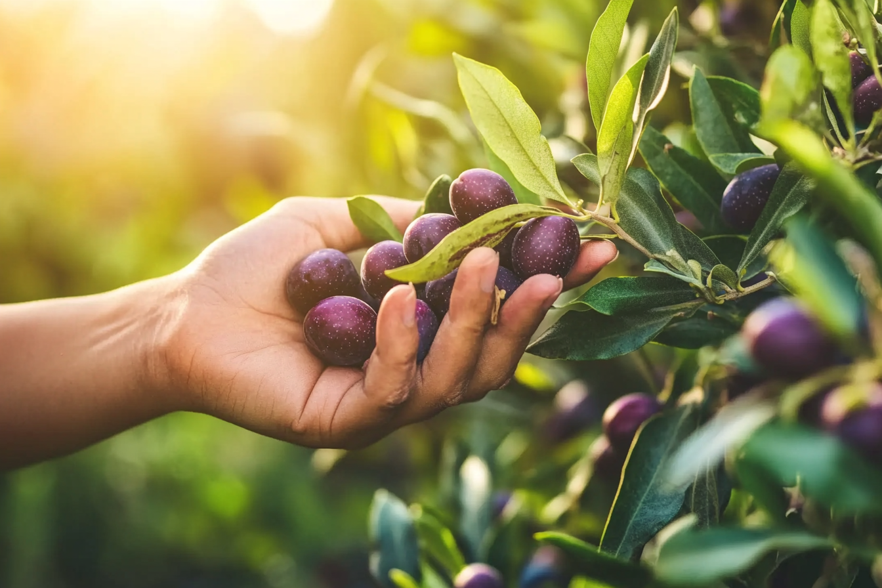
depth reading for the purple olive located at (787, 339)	24.6 cm
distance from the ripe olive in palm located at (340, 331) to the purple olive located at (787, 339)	18.4 cm
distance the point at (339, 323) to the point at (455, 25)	24.4 cm
